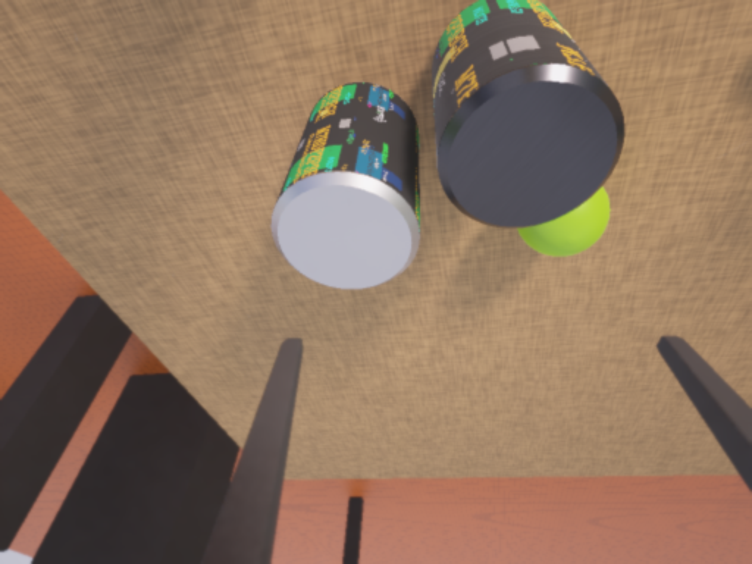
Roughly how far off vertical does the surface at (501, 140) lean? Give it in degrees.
90 deg
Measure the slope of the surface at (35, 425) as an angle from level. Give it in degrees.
90 deg
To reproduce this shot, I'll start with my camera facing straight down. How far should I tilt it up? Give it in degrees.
45 deg
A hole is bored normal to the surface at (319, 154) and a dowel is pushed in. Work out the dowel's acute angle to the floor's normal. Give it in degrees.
90 deg
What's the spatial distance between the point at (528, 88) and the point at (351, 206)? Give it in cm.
9cm
